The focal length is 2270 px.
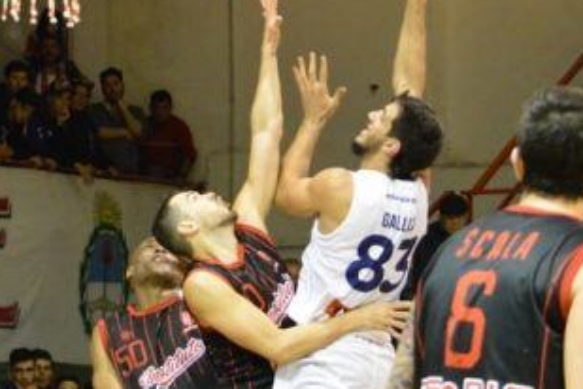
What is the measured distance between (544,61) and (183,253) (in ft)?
43.2

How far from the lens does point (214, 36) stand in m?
22.6

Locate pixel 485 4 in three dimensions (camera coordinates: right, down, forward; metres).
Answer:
(1.86, -1.82, 21.84)

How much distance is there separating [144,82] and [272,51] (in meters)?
13.2

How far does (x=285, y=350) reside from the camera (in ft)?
27.8

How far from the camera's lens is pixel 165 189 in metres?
21.8

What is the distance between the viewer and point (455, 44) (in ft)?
71.7

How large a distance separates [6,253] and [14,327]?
0.65 meters

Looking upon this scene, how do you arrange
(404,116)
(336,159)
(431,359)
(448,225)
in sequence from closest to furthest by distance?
(431,359) < (404,116) < (448,225) < (336,159)

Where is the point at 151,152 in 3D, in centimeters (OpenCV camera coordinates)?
(-135, -41, 2190)

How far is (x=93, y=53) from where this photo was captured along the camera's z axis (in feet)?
75.3

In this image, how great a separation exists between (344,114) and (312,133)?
491 inches

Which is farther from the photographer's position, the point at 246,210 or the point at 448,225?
the point at 448,225

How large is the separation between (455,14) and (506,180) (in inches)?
66.8

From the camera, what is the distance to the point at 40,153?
20.1 m

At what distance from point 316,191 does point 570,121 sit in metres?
3.14

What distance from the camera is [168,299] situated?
33.6 ft

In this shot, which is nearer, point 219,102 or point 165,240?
point 165,240

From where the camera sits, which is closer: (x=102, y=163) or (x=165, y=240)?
(x=165, y=240)

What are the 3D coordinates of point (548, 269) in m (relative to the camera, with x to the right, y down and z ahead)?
(0.61, 0.18, 5.43)

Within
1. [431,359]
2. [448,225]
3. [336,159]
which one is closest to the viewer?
[431,359]

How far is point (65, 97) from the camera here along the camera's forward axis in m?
20.3

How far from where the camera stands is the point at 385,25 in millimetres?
21911
